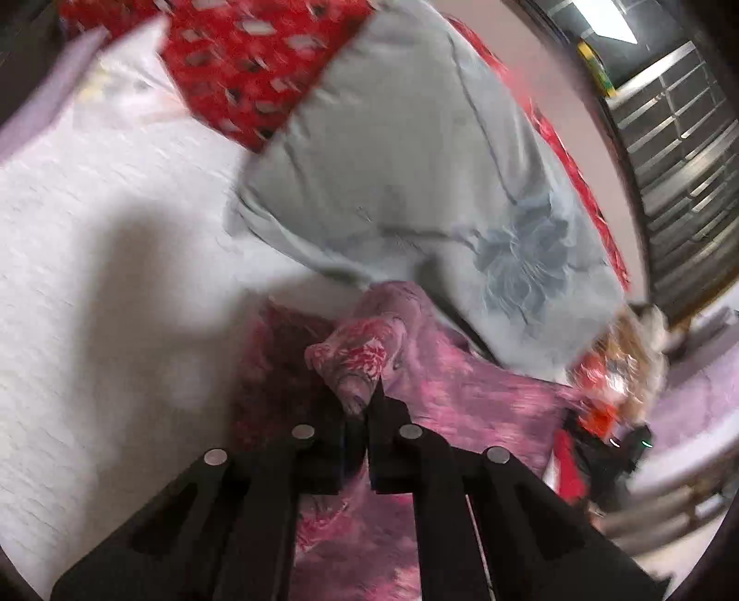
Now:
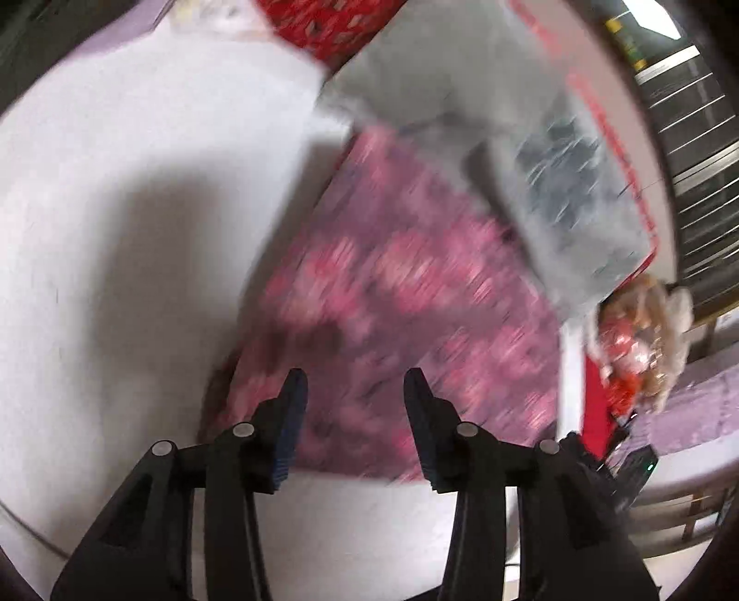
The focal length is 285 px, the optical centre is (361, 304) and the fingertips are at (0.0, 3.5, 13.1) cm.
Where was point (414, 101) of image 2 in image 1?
[344, 211]
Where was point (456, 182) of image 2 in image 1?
[402, 295]
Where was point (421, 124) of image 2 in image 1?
[355, 237]
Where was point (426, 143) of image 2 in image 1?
[363, 258]
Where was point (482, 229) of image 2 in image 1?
[442, 344]
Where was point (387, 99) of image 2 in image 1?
[309, 210]
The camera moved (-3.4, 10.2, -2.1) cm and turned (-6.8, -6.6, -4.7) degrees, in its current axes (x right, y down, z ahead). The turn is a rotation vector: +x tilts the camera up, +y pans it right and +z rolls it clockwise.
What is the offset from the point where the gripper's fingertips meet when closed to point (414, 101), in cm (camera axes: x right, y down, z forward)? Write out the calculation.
Match in image 1: (344, 211)
Lens distortion: too large to triangulate
Estimated depth ≈ 22.5 cm
Right of the camera ≈ 5.3 cm
Down from the camera ≈ -20.0 cm
From the fingertips = (right, down, depth) - fingertips = (5.3, -20.0, 22.5) - (0.0, 3.5, 13.1) = (5.3, -23.5, 9.4) cm
Between the fingers? no
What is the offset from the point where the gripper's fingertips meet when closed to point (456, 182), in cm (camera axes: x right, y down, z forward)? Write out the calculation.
Match in image 1: (402, 295)
Lens distortion: too large to triangulate
Estimated depth ≈ 29.4 cm
Right of the camera ≈ 10.9 cm
Down from the camera ≈ -13.9 cm
From the fingertips = (right, down, depth) - fingertips = (10.9, -13.9, 29.4) - (0.0, 3.5, 13.1) = (10.9, -17.4, 16.3) cm
Between the fingers? no
